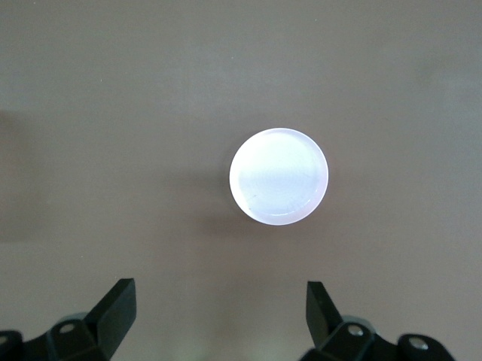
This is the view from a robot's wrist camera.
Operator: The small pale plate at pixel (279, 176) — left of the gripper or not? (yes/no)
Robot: No
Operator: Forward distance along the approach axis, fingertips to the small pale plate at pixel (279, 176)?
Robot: 15.8 in ahead.
